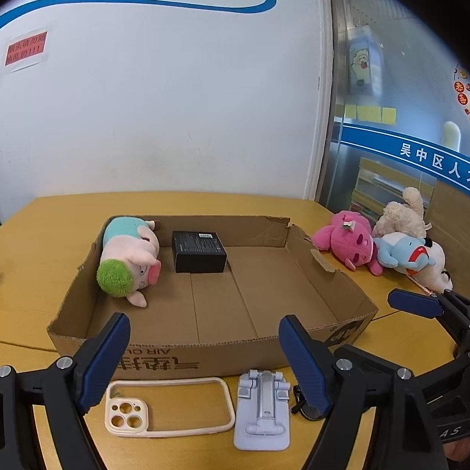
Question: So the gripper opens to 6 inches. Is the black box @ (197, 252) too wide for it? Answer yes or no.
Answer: no

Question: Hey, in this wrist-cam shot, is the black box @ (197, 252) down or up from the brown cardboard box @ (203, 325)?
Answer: up

